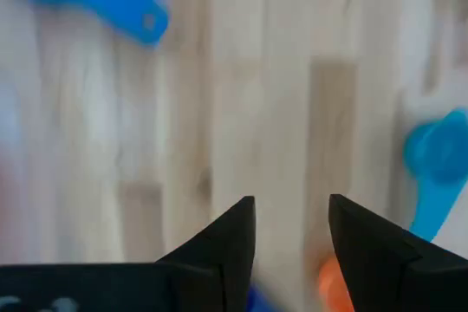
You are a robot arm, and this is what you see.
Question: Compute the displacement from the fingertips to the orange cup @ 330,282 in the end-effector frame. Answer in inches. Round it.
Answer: 2 inches right, 5 inches down, 4 inches forward.

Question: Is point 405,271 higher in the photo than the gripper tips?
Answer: No.

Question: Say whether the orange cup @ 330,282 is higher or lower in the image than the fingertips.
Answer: Lower.

